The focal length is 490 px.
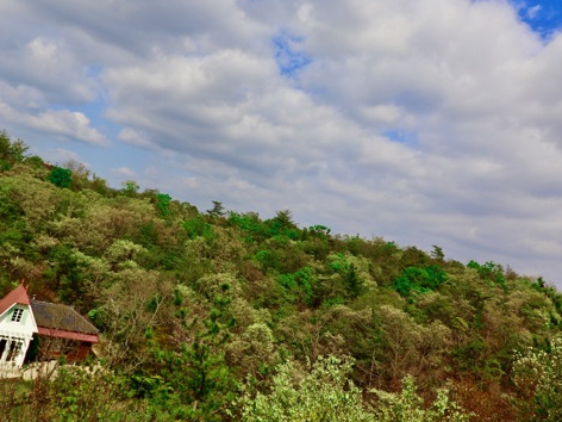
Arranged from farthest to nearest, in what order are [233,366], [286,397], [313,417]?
[233,366] > [286,397] > [313,417]

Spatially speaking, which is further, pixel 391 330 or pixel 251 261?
pixel 251 261

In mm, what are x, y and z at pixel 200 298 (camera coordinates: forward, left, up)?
(44222, 6758, -7282)

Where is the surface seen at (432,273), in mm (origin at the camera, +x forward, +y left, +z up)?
(72095, -22366, -8770)

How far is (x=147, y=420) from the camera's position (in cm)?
2039

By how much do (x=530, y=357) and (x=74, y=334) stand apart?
37092 mm

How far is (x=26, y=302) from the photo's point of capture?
1685 inches

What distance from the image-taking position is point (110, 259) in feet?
176

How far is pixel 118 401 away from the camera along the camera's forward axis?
78.2 ft

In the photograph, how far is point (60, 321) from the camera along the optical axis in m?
44.4

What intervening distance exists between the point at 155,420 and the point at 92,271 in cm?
3419

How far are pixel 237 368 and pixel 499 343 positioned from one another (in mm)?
23749

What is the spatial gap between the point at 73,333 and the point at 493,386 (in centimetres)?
3329

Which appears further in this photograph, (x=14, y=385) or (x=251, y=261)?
(x=251, y=261)

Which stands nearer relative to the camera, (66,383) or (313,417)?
(313,417)

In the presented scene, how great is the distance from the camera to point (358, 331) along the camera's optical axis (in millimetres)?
45584

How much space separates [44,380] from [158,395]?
5.33m

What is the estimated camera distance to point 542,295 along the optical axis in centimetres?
5830

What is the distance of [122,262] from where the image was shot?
52.8 m

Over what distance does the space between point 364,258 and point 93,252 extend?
37.6m

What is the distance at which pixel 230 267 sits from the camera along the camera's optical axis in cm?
5583

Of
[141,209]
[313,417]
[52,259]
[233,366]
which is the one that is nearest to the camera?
[313,417]

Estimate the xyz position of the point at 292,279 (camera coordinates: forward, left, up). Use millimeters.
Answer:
(58559, -1550, -7629)
